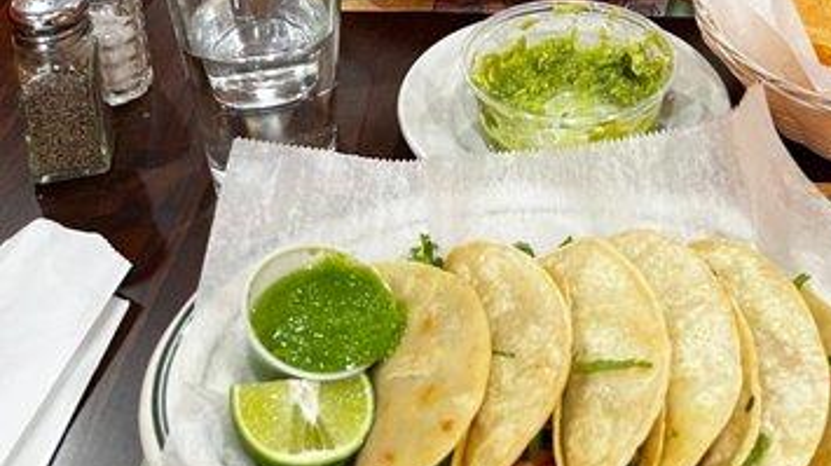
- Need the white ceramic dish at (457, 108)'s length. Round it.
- I make the white ceramic dish at (457, 108) about 17cm.
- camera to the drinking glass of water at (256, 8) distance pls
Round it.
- Its depth is about 94cm.
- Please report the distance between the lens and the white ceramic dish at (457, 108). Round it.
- 99cm from the camera.
